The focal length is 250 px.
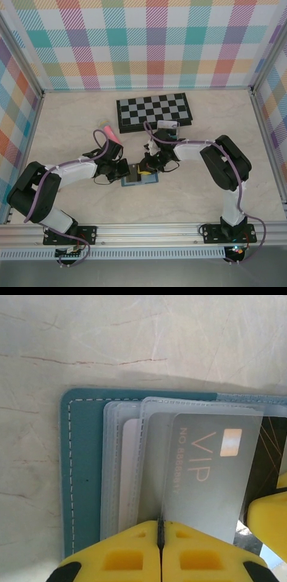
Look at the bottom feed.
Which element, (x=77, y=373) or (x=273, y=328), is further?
(x=273, y=328)

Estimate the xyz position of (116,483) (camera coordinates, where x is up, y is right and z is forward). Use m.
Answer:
(-0.015, -0.009, 0.086)

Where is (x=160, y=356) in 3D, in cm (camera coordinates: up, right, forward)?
(2.8, 0.6, 8.5)

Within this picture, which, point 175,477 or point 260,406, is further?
point 260,406

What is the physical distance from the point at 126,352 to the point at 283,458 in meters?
0.10

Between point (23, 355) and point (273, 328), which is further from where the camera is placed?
point (273, 328)

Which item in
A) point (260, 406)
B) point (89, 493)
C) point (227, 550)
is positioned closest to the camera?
point (227, 550)

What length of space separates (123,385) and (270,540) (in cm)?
8.5

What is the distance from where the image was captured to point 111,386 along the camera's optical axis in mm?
81

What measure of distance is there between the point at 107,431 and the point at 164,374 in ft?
0.09

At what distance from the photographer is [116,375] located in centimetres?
8.1

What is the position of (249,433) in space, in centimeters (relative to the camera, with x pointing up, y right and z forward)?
(0.2, 4.1, 9.4)

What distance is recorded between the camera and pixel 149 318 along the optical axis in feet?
0.26

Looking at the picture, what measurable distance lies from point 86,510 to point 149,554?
0.03 meters

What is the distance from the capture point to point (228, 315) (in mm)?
92

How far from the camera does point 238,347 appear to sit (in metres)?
0.10

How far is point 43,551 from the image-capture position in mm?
88

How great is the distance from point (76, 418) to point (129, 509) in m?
0.04

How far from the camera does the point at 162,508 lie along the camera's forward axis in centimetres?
9.1

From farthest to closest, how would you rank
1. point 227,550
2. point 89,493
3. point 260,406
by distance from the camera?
point 260,406
point 89,493
point 227,550

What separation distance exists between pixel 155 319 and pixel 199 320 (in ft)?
0.06

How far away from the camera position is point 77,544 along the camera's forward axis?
92mm

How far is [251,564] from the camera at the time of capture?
5.9 centimetres
